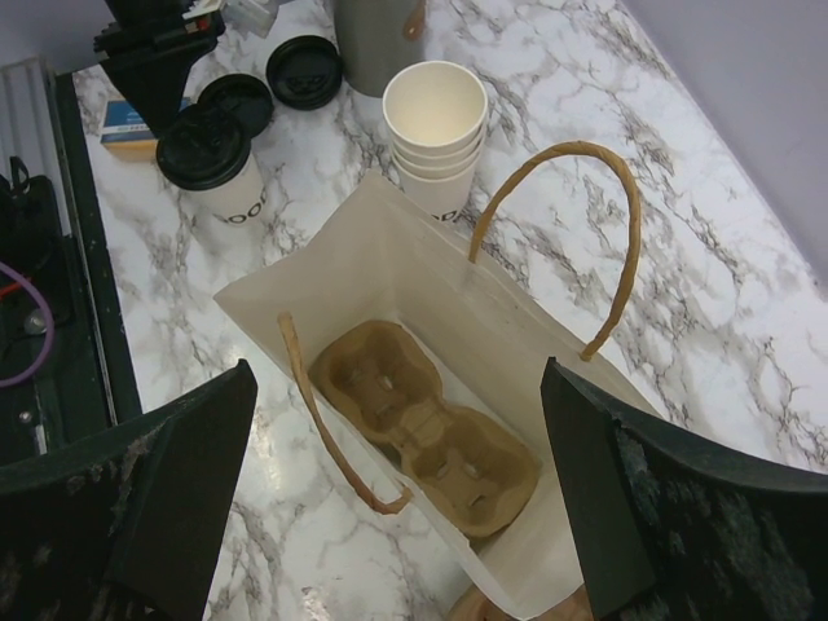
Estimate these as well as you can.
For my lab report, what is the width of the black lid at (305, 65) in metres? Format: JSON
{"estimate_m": 0.091}
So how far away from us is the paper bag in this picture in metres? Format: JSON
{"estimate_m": 0.364}
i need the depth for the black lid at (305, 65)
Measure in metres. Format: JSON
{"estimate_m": 0.624}
